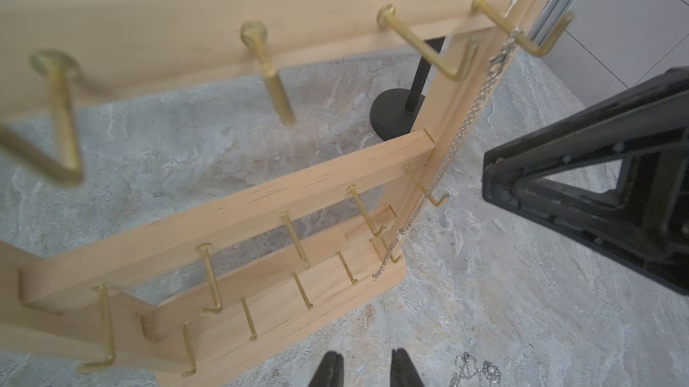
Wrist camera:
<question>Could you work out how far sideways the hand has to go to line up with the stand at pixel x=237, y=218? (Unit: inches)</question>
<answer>Close to 2.4 in to the left.</answer>
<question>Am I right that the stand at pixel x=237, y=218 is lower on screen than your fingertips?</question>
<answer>No.</answer>
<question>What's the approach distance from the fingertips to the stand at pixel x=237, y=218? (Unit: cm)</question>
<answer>Estimated 5.2 cm.</answer>
